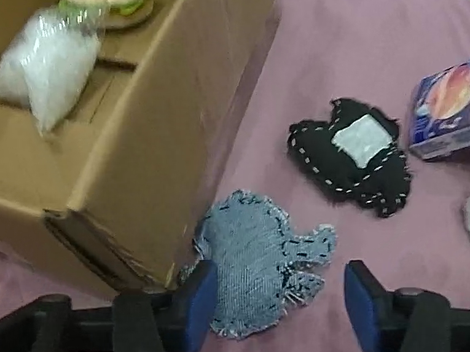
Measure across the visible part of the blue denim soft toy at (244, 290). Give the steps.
Real span ≈ 6.1 cm
Edges: (224, 336), (281, 209)
Span in the image = √((281 - 224)² + (336 - 209)²) = 139 px
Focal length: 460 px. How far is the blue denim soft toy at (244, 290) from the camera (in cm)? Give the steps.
Depth = focal length · real span / span in the image = 460 · 6.1 / 139 = 20.2 cm
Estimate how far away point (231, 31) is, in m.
0.192
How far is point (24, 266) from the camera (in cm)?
18.5
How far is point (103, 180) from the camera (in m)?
0.112
